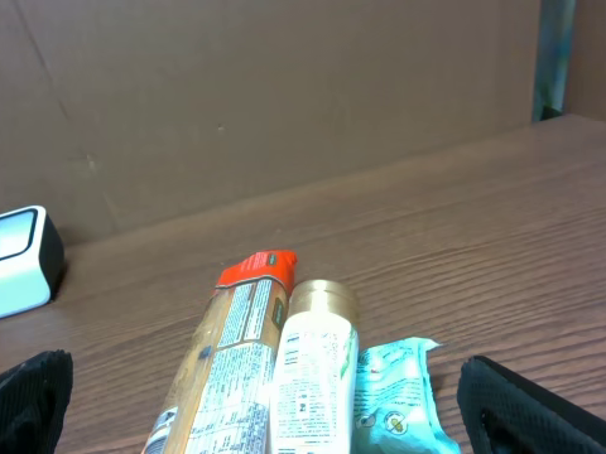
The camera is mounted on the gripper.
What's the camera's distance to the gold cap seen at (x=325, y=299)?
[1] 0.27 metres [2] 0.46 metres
1
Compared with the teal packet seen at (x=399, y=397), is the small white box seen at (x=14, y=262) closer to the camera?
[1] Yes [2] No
2
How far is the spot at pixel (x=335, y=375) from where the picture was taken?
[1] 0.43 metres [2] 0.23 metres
2
